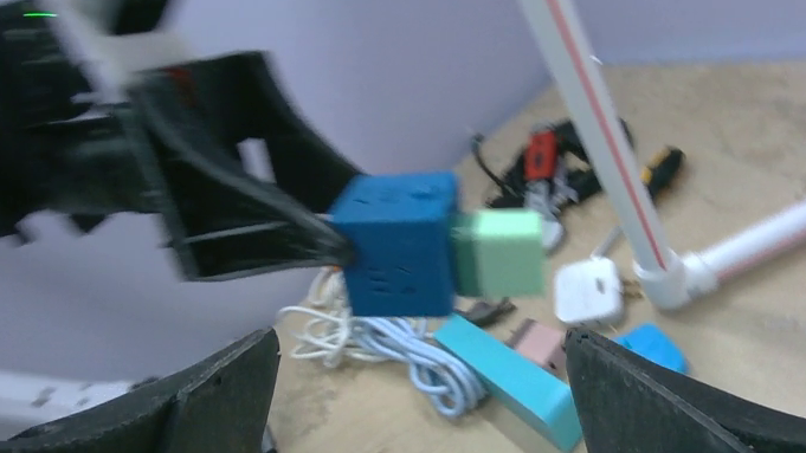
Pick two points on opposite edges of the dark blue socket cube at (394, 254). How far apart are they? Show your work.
Real span ≈ 7.6 cm
Edge pixels: (394, 175), (394, 316)
Apparent span = 316 - 175 = 141 px
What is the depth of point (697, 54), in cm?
70.1
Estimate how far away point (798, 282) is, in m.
0.376
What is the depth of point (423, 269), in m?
0.250
